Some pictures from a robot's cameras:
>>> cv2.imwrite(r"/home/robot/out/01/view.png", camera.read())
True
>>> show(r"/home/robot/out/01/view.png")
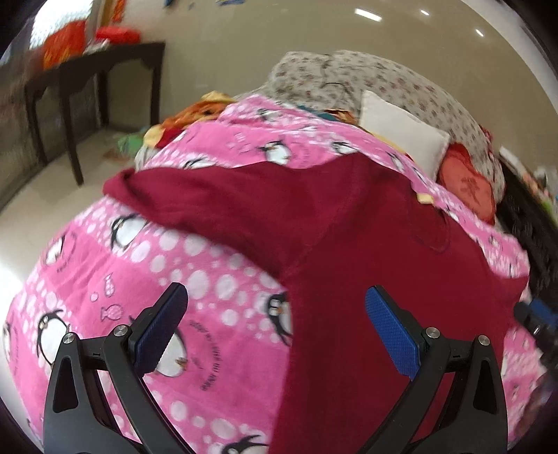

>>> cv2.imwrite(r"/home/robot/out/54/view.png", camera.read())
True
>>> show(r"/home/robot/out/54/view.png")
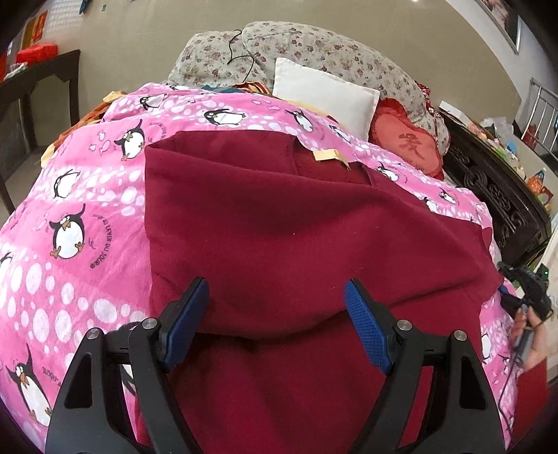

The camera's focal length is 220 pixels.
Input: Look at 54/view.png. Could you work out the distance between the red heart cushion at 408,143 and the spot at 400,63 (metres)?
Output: 0.513
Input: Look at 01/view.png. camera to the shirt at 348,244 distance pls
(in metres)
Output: 0.212
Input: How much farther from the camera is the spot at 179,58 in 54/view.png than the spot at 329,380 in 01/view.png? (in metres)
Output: 0.454
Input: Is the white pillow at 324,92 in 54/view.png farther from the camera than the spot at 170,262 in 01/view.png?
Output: Yes.
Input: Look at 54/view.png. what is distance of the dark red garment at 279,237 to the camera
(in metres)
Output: 0.147
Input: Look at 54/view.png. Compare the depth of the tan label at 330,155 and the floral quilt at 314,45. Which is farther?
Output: floral quilt
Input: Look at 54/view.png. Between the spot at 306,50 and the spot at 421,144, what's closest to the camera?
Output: spot at 306,50
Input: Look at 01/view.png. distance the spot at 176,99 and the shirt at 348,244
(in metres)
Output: 1.588
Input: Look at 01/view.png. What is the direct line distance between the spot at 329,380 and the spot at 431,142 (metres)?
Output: 0.893
